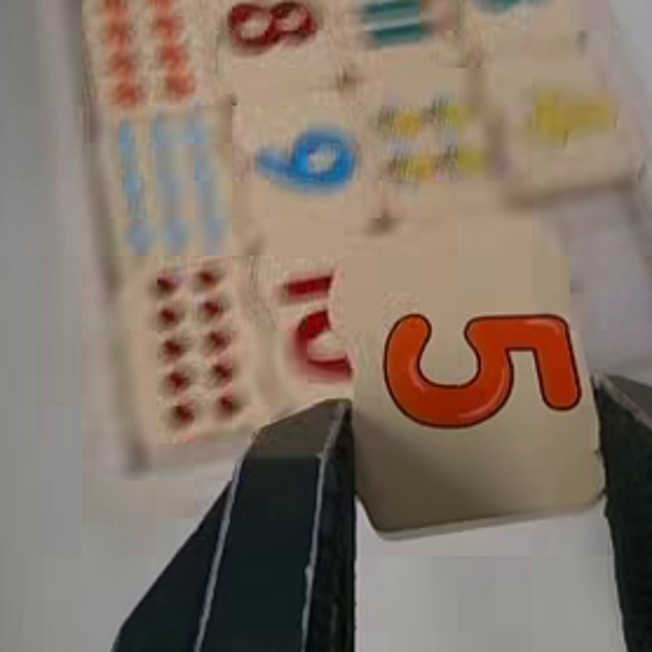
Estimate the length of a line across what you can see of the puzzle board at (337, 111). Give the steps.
True size: about 12.7 cm
Opposite edges: (61, 142), (635, 79)
Size in pixels = sqrt((635 - 61)^2 + (142 - 79)^2) = 577 px
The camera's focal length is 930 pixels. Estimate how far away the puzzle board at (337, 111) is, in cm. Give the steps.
Depth = focal length * true size / size in pixels = 930 * 12.7 / 577 = 20.5 cm
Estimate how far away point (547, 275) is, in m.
0.110
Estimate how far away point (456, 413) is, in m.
0.102
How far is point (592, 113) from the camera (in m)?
0.204
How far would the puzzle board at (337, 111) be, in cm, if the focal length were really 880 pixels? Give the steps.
Depth = focal length * true size / size in pixels = 880 * 12.7 / 577 = 19.4 cm
